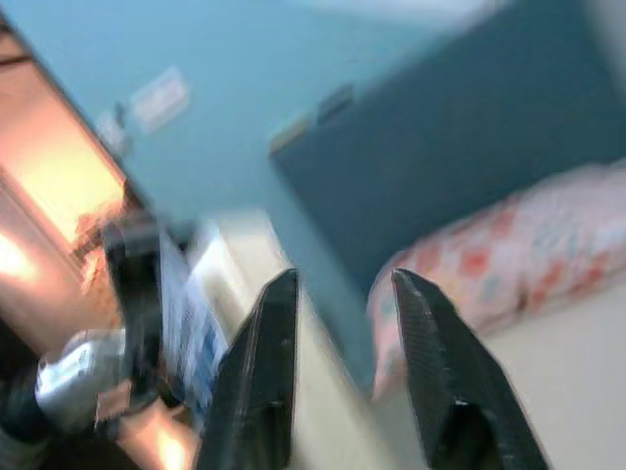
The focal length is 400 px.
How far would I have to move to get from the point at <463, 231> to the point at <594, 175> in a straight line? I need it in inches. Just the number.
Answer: 11.4
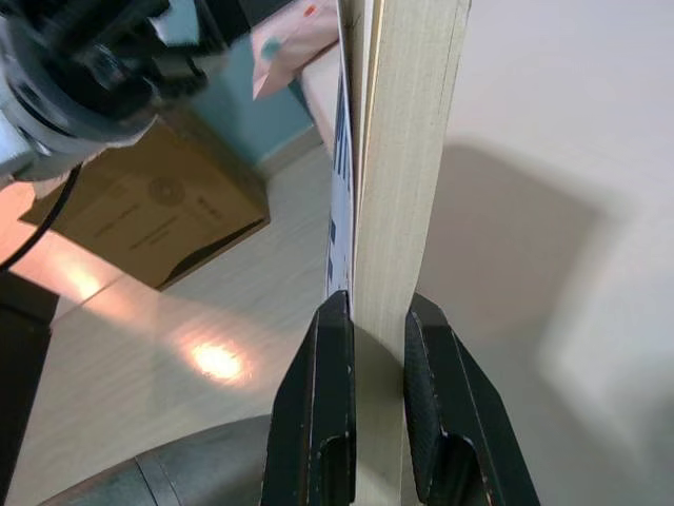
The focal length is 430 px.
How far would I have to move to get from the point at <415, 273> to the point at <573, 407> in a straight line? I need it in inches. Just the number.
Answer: 5.7
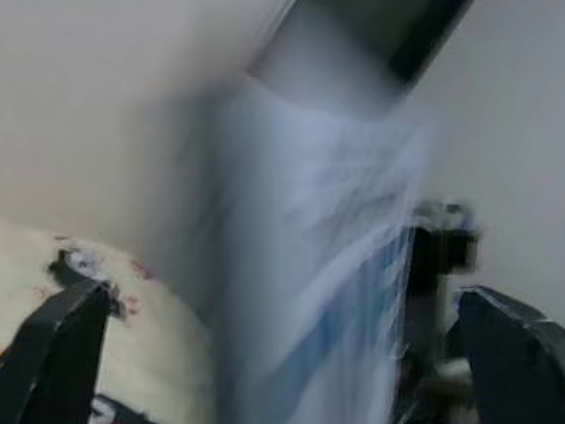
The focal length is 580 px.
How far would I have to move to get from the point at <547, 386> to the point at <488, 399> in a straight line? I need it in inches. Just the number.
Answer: 0.8
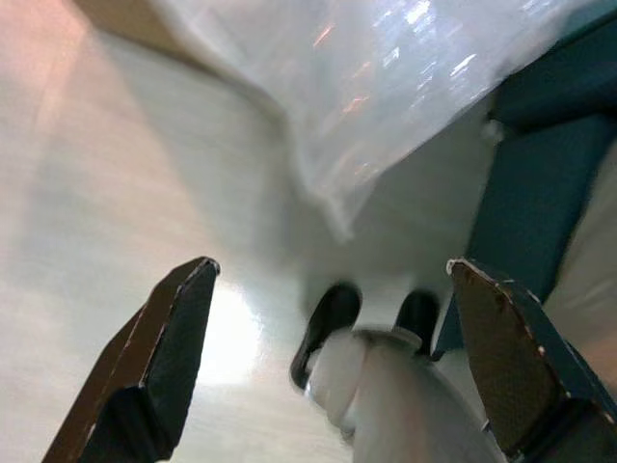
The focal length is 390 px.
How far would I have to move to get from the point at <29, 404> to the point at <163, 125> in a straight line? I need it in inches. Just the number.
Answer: 19.4
